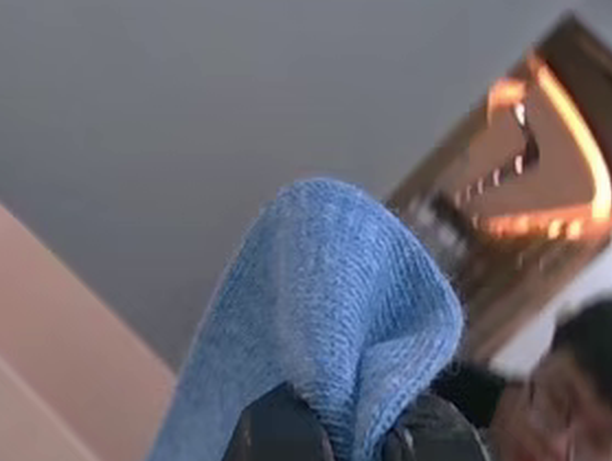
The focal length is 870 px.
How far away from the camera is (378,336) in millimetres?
93

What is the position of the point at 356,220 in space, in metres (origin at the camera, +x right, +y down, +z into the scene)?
(0.006, -0.001, 0.099)

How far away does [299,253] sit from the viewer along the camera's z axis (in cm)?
9.5

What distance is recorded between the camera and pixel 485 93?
826mm

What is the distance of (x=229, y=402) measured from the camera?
10.5 cm

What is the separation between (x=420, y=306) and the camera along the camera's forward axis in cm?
9.7

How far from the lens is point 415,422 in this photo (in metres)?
0.079

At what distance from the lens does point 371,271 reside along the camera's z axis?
0.096m

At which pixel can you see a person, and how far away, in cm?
[586, 431], 82.9 cm

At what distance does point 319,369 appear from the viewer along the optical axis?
0.267ft

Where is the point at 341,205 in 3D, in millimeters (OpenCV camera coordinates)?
(4, -3, 100)
